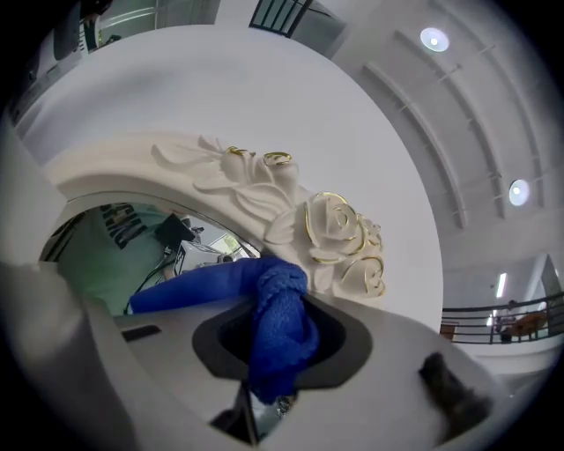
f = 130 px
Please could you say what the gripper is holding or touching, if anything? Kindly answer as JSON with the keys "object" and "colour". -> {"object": "cloth", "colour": "blue"}
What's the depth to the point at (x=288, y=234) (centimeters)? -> The camera sees the point at (x=288, y=234) at a depth of 9.0 centimetres.
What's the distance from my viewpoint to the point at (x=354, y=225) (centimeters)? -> In camera coordinates, the point at (x=354, y=225) has a depth of 9.6 centimetres.
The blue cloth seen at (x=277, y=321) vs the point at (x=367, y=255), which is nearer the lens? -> Weighing the blue cloth seen at (x=277, y=321) against the point at (x=367, y=255) for camera distance, the nearer is the blue cloth seen at (x=277, y=321).
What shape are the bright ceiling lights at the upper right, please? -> They look round.
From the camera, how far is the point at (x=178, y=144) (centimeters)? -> The depth of the point at (x=178, y=144) is 7.5 centimetres.
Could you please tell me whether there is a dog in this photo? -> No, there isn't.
